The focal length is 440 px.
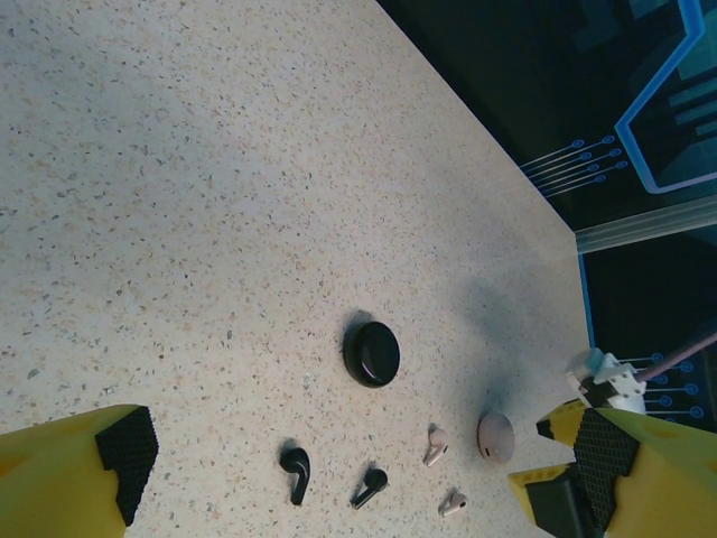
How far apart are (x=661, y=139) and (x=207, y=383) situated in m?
0.741

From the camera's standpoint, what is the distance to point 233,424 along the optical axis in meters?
0.243

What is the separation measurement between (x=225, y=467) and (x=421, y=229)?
286mm

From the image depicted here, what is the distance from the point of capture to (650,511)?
0.072 metres

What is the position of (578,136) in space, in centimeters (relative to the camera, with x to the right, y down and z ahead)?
(34.3, -20.6, 67.4)

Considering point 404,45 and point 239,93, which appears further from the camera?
point 404,45

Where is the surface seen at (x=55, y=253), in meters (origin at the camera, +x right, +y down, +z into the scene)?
(-0.139, -0.007, 0.198)

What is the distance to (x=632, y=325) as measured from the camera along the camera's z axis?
2.645ft

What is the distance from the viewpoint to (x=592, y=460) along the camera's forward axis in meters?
0.088

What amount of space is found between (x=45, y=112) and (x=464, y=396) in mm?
393

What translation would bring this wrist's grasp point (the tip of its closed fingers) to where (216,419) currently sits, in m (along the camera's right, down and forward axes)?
(-0.078, 0.048, 0.144)

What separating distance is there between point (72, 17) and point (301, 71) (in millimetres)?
169

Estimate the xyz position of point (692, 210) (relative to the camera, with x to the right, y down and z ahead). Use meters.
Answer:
(0.607, -0.106, 0.783)

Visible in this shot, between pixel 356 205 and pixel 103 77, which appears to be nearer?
pixel 103 77

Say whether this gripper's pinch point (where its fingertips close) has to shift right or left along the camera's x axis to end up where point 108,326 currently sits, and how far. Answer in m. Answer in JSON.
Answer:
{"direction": "left", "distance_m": 0.121}

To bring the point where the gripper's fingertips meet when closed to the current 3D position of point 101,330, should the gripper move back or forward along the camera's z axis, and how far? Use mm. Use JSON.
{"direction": "forward", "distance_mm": 111}

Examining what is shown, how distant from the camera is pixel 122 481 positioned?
0.272 ft

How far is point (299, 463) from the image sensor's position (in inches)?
10.14

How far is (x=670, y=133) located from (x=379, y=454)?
2.151 ft

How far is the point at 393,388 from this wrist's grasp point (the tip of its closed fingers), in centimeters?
26.8

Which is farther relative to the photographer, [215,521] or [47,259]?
[215,521]

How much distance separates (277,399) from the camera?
26.8cm

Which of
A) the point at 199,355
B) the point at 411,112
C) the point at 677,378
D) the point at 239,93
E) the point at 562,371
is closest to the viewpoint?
the point at 199,355

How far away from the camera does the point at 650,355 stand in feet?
2.519

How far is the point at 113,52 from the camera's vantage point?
0.786ft

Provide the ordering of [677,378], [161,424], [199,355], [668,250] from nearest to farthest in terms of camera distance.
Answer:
[161,424], [199,355], [677,378], [668,250]

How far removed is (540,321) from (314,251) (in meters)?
0.435
